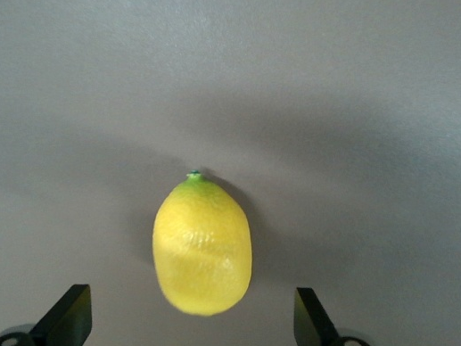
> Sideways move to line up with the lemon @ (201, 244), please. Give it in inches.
right by 0.1
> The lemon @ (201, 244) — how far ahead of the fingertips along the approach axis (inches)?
1.2
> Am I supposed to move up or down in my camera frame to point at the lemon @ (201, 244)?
up
